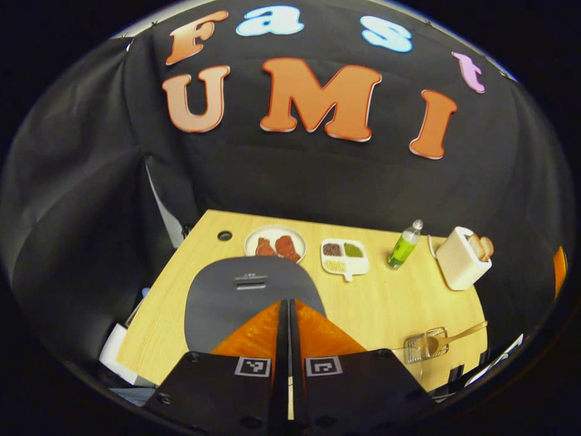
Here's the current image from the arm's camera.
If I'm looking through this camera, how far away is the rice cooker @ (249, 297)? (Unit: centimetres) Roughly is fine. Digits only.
27
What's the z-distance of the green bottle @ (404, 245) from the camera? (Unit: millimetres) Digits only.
492
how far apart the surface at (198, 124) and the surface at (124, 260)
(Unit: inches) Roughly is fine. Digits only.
33
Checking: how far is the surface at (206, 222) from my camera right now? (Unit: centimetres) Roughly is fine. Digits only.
72
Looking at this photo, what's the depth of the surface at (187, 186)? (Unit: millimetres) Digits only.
904
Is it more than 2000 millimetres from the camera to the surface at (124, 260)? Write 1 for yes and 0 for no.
0
